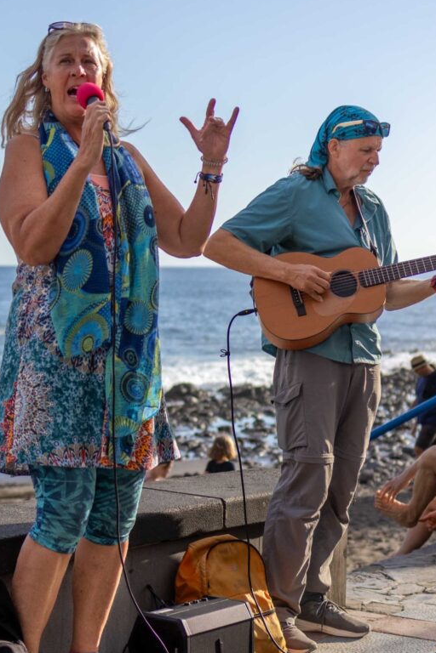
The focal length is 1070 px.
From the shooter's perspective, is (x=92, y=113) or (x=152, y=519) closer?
(x=92, y=113)

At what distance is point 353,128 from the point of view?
438 centimetres

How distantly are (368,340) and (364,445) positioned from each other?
448 millimetres

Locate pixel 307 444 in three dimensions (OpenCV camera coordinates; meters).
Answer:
(0.36, 0.47, 4.23)

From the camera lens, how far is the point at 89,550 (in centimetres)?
353

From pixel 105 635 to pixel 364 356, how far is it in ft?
4.94

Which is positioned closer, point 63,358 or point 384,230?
point 63,358

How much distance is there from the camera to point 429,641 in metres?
4.40

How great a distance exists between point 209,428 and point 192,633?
52.5 feet

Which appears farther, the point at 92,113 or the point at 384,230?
the point at 384,230

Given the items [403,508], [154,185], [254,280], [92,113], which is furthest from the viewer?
[403,508]

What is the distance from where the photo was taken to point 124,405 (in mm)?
3400

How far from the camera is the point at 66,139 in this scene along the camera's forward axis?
135 inches

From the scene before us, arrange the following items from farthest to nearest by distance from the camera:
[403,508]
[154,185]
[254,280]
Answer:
[403,508], [254,280], [154,185]

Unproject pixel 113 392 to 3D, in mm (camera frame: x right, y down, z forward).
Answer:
(-330, 209, 3386)

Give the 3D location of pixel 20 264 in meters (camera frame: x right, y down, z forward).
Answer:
(-0.63, -0.20, 3.45)

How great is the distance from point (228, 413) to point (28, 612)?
59.7ft

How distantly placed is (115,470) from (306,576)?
1493 mm

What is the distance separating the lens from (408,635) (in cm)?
451

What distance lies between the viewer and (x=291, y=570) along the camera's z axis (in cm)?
426

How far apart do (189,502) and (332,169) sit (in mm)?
1499

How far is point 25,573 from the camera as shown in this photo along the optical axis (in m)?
3.34

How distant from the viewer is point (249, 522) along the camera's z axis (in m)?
4.48
